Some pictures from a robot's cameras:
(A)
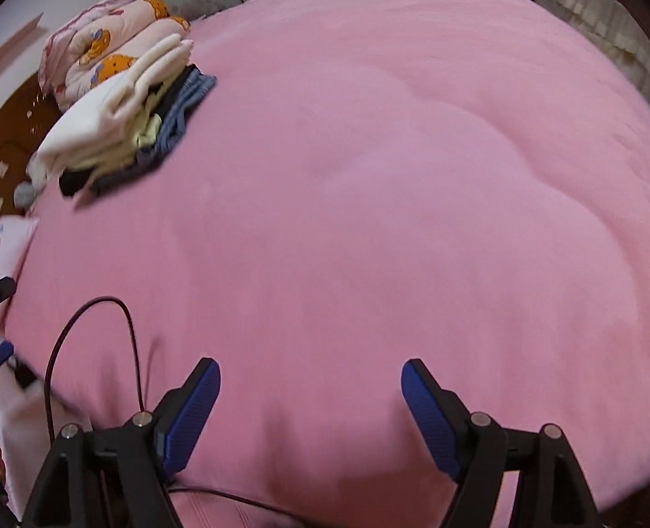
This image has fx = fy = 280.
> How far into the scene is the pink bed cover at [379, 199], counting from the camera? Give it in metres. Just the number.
0.263
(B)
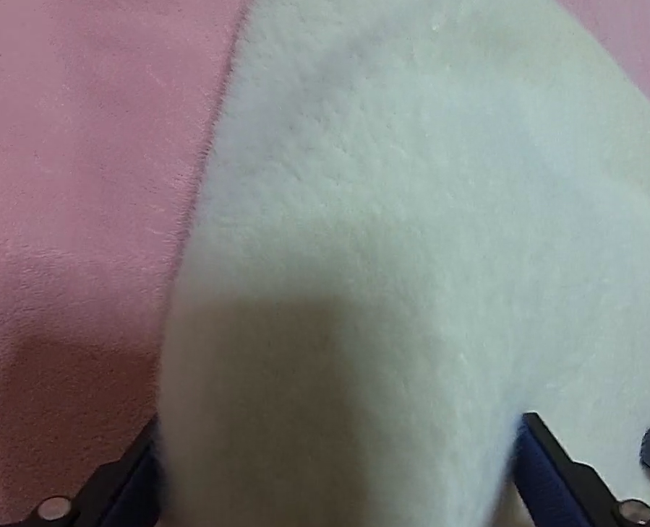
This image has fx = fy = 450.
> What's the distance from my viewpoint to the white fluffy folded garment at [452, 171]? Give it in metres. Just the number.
0.130
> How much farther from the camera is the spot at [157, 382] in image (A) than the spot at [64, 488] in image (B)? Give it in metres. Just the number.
0.137
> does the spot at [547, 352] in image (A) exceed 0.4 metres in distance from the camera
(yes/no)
No.
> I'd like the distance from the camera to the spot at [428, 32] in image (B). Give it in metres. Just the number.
0.140
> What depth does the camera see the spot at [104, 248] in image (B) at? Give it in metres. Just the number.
0.126
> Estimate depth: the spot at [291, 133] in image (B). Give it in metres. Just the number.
0.121
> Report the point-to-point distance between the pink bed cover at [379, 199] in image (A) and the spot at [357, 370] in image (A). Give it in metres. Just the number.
0.155
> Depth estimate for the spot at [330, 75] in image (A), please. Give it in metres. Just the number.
0.368
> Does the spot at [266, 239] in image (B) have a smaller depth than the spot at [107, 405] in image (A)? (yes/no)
Yes.
